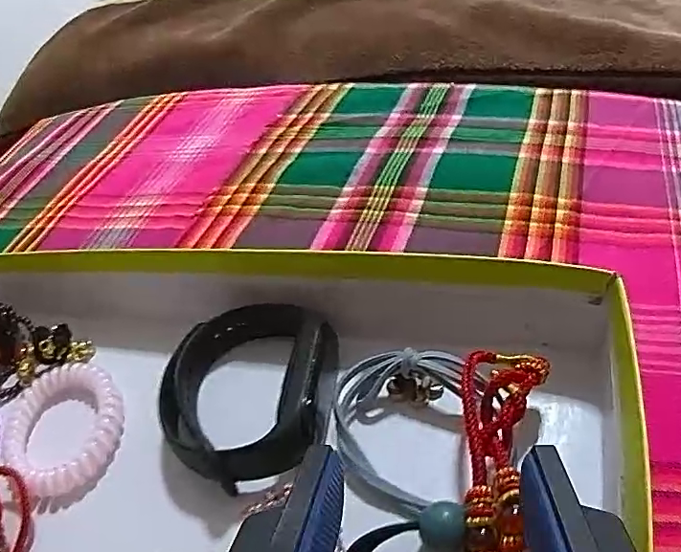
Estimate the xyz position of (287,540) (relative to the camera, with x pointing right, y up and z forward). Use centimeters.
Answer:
(-0.9, -4.1, 8.6)

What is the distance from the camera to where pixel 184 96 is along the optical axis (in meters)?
0.41

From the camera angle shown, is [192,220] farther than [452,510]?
Yes

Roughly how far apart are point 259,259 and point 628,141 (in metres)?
0.19

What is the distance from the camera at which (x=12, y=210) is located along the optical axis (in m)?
0.34

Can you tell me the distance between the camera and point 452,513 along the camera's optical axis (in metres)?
0.13

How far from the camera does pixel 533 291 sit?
0.17 metres

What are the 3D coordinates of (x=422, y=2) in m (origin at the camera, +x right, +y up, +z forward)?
(0.092, 0.340, 0.669)

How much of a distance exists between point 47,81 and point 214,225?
68.1 centimetres

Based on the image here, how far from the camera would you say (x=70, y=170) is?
36.4 centimetres

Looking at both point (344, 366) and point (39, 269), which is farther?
point (39, 269)

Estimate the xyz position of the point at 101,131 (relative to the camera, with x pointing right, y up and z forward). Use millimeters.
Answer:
(-177, 106, 398)

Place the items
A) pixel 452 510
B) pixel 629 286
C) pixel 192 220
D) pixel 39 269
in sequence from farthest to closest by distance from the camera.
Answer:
pixel 192 220 > pixel 39 269 > pixel 629 286 > pixel 452 510

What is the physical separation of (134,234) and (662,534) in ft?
0.85

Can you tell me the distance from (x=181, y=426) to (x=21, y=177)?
0.979 feet

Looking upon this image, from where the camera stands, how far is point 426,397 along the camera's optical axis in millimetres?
171

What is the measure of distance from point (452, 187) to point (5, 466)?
0.21 m

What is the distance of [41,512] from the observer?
167mm

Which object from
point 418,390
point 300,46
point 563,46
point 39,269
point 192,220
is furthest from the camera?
point 300,46

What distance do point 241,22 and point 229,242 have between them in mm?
547

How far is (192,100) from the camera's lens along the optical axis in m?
0.40

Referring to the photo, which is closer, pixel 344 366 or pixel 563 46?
pixel 344 366

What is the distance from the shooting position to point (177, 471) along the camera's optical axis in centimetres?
17.1
